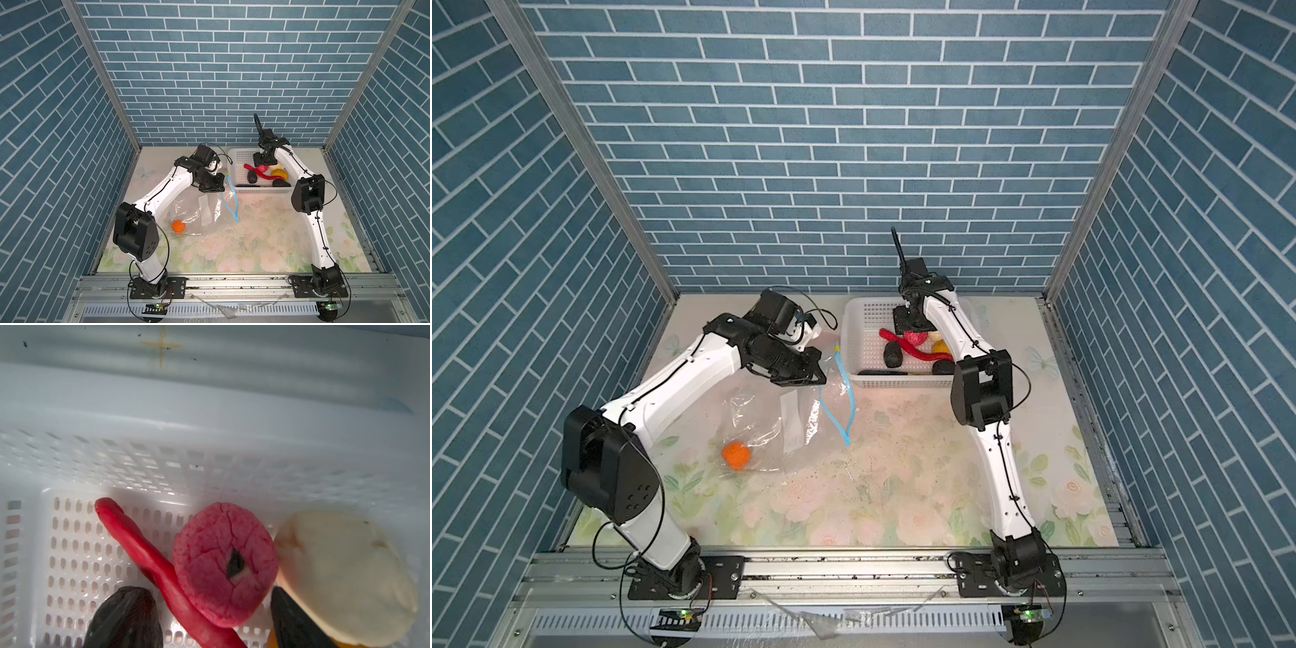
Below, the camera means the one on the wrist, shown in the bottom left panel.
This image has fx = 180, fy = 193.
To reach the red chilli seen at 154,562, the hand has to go left.
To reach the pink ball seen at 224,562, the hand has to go right.
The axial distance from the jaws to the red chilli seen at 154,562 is 3 centimetres.
